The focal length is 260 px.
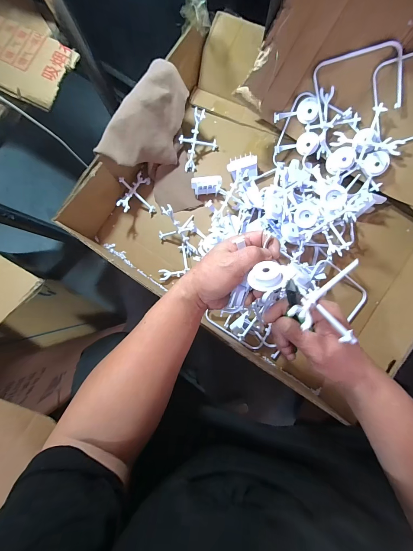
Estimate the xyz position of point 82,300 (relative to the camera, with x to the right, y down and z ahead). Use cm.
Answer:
(-36.9, 7.4, 76.6)

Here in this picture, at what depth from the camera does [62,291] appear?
748mm

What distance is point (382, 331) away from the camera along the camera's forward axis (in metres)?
0.486

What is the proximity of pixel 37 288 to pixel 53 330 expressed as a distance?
205 mm

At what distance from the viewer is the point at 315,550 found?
208mm

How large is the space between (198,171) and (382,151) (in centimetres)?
34.4

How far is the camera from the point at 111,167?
1.538 ft

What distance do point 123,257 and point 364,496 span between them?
53.8 centimetres

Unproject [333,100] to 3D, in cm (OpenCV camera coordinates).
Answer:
(22.9, -31.6, 46.4)

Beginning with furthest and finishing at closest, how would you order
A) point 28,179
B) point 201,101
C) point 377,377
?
point 28,179
point 201,101
point 377,377

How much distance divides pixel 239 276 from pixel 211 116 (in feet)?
1.443

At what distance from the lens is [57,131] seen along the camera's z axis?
51.4 centimetres

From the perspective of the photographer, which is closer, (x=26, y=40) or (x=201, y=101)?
(x=26, y=40)

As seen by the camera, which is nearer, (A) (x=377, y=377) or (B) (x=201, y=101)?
(A) (x=377, y=377)

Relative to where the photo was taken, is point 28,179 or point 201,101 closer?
point 201,101

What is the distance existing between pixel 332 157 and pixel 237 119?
0.211 m

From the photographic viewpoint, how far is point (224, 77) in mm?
526

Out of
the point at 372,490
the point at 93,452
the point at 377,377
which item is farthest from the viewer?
the point at 372,490

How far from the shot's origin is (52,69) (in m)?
0.405

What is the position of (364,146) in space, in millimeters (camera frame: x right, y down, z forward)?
(285, -232, 464)

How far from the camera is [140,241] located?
21.79 inches

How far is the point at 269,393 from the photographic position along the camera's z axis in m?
0.806

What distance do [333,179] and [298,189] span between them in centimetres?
6.7
